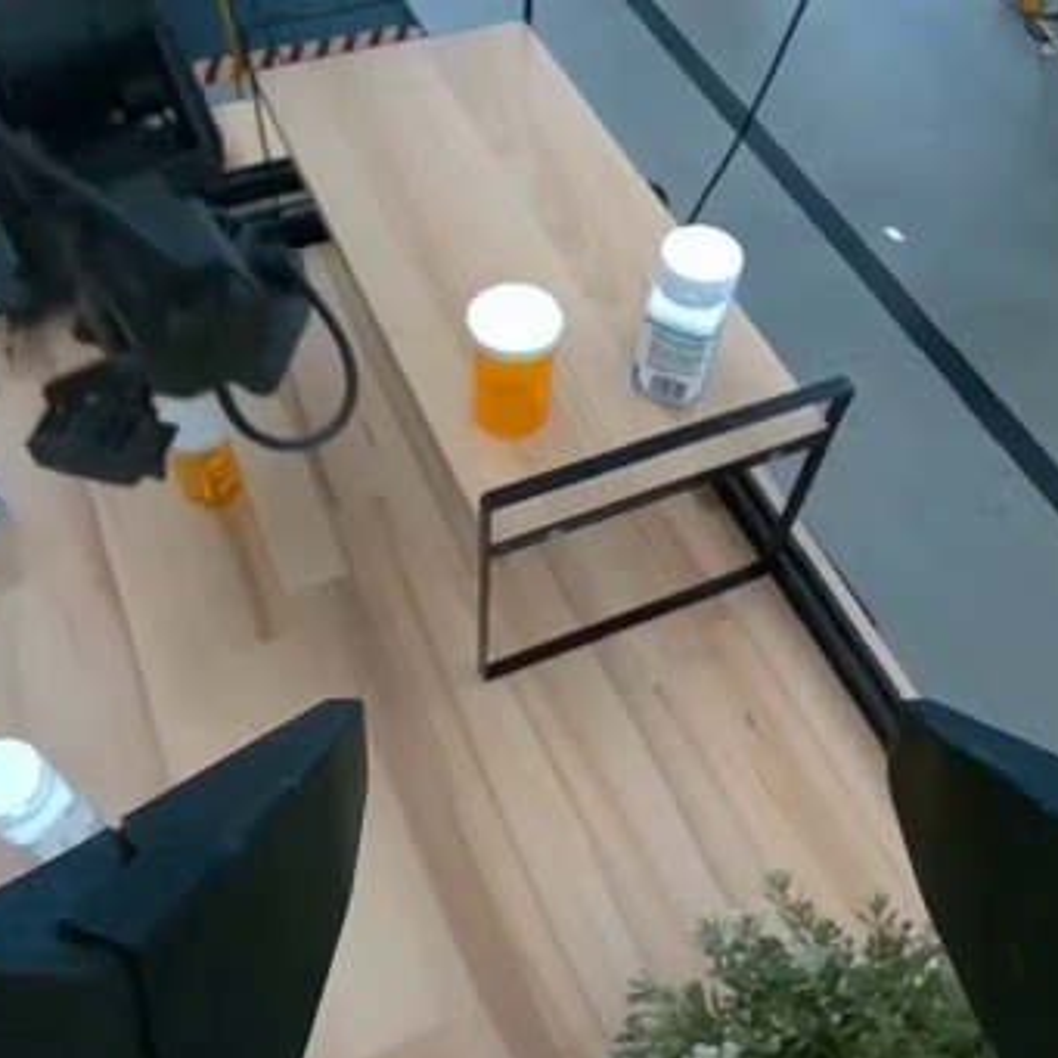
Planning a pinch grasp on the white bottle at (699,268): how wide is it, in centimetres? approximately 3.7 centimetres
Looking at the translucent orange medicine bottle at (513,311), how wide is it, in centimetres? approximately 3.8 centimetres
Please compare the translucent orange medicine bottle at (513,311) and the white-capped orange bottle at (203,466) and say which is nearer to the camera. the translucent orange medicine bottle
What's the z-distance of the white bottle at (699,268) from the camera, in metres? approximately 0.473 metres
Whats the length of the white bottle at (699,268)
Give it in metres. approximately 0.090 metres
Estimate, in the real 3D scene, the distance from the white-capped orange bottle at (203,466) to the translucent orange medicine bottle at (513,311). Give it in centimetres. approximately 25.4 centimetres
